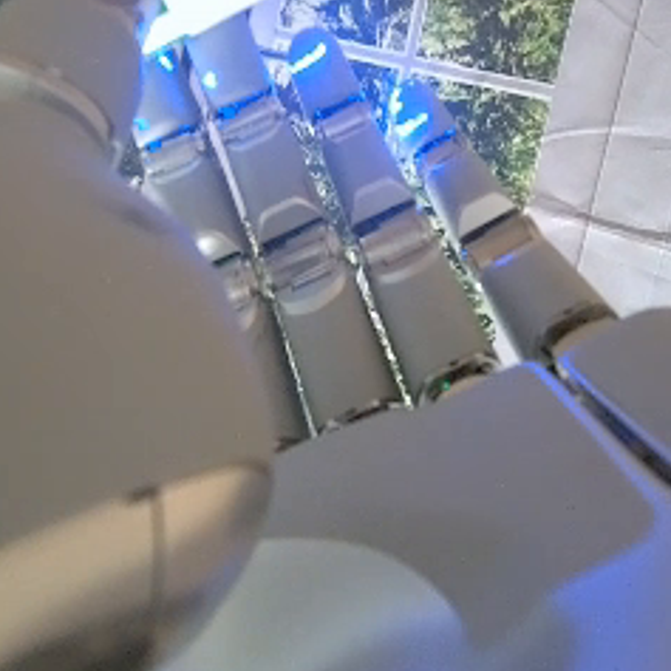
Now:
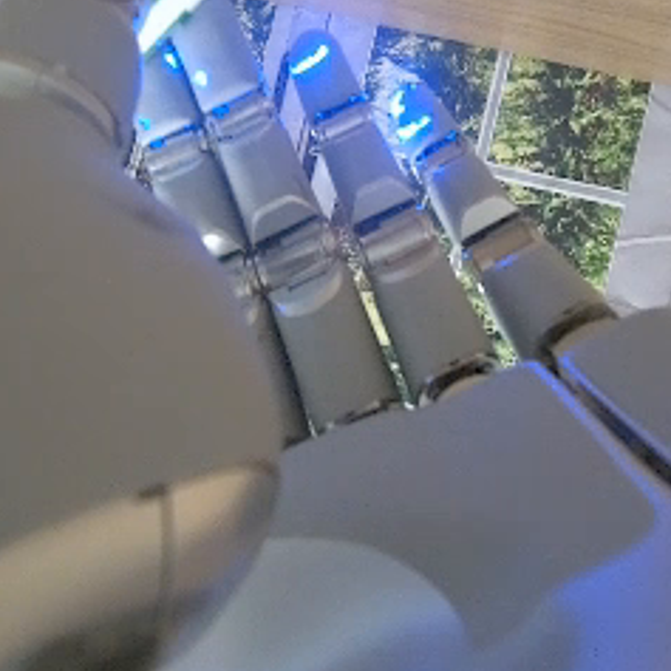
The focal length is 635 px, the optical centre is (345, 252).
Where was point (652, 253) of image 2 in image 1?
[577, 146]
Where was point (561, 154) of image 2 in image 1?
[491, 47]
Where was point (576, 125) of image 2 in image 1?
[505, 17]
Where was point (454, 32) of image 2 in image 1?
out of view
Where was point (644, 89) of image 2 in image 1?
out of view
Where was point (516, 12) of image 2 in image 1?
out of view
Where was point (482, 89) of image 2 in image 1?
out of view
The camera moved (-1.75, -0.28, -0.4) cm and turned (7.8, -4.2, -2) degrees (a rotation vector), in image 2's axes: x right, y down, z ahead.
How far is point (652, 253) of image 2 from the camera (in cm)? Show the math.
In image 1: (577, 146)
Lens distortion: small, but non-square pixels can throw off triangulation
Depth by eye ≈ 48.1 cm
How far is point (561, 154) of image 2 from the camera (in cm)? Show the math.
In image 1: (491, 47)
Lens distortion: small, but non-square pixels can throw off triangulation
Depth by eye ≈ 50.5 cm
